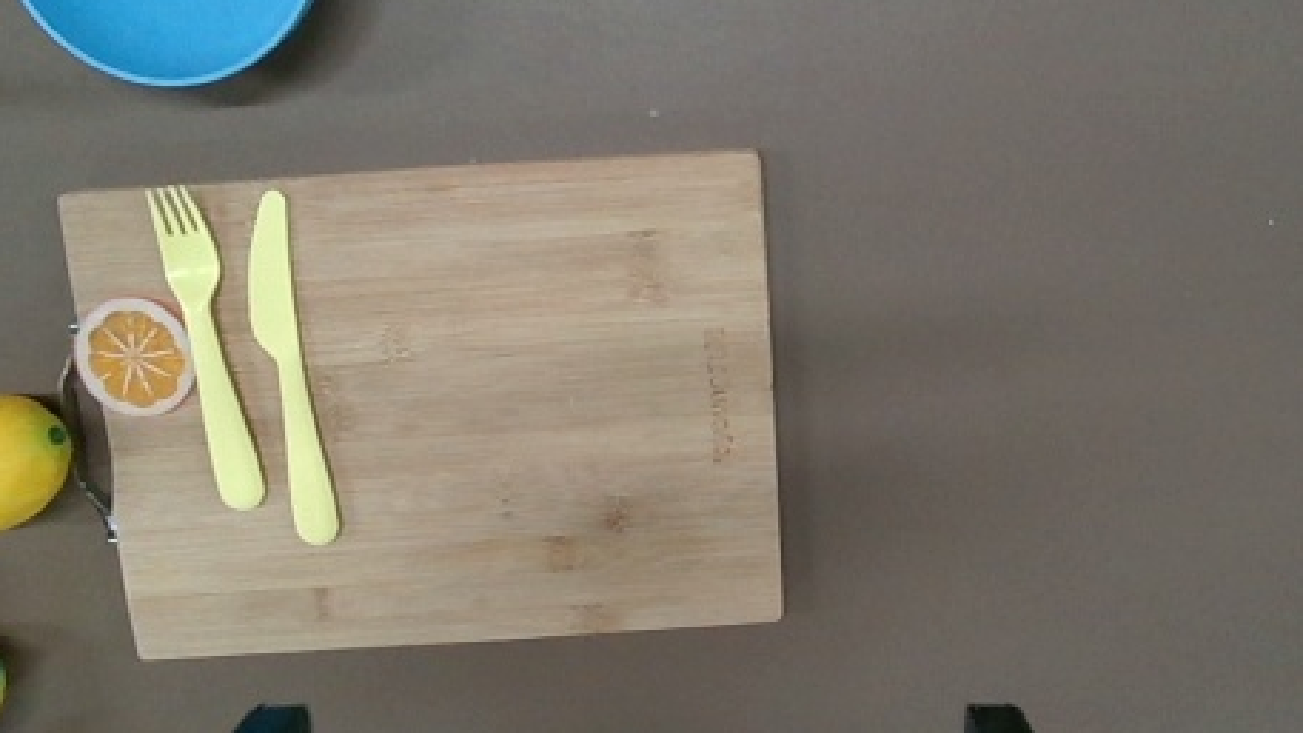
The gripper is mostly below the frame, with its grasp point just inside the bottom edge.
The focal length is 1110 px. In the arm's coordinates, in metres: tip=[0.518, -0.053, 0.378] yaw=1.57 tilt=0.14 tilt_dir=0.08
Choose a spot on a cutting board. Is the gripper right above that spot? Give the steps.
Cutting board: pixel (540, 340)
Spot straight below the gripper: (679, 269)
Gap right in the image ≈ -0.068 m
Gap up in the image ≈ -0.033 m
Image right, in the arm's axes = (cos(yaw), sin(yaw)) = (cos(1.57), sin(1.57)) = (0.001, 1.000)
Image up, in the arm's axes = (-sin(yaw), cos(yaw)) = (-1.000, 0.001)
Move = gap right × image right + gap up × image up = -0.068 × (0.001, 1.000) + (-0.033) × (-1.000, 0.001) = (0.033, -0.068) m
New position = tip + move = (0.518, -0.053) + (0.033, -0.068) = (0.551, -0.121) m
Length of the move = √(0.033² + (-0.068)²) = 0.076 m
Lined up (within 0.02 m)? 0.076 ≥ 0.02, so no
